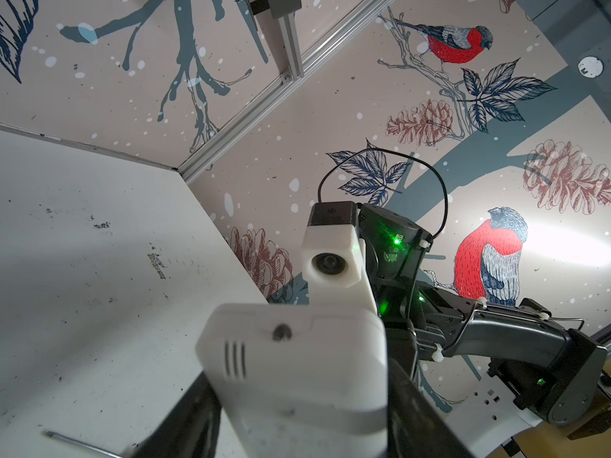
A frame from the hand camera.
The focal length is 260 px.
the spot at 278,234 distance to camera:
75.4 centimeters
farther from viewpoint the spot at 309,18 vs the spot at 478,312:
the spot at 309,18
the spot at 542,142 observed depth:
66.0 centimeters
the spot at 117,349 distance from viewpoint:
27.8 centimeters
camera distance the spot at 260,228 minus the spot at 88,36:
42.2 centimeters
